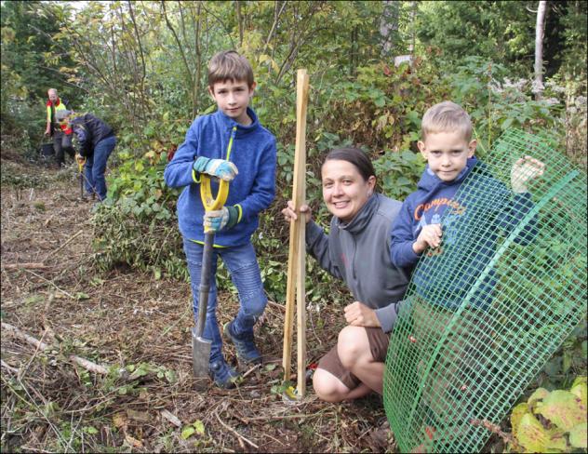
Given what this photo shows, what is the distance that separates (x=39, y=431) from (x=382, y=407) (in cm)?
154

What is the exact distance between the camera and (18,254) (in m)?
4.42

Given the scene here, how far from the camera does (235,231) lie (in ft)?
8.39

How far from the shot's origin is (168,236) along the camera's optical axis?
13.4 feet

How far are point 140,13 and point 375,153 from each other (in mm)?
2486

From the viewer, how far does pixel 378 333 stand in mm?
2199

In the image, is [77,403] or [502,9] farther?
[502,9]

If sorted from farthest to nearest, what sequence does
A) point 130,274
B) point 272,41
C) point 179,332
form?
1. point 272,41
2. point 130,274
3. point 179,332

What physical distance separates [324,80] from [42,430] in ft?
10.6

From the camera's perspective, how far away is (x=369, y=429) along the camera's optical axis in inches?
91.2

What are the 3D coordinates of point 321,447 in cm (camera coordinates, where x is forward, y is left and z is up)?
(226, -12, -96)

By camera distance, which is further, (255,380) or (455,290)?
(255,380)

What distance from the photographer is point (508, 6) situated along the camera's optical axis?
39.5ft

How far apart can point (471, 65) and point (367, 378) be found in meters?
2.80

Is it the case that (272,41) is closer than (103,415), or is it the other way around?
(103,415)

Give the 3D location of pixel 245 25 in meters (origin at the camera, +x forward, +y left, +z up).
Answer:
(4.89, 0.46, 1.90)

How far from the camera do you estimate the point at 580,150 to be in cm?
385

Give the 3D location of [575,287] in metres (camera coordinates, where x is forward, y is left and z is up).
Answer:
(1.76, -0.96, -0.21)

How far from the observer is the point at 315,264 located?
11.8 ft

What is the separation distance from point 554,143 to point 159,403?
7.81ft

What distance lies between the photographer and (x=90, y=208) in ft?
20.0

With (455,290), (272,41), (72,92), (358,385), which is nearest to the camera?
(455,290)

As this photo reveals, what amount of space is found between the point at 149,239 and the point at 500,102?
2.82 metres
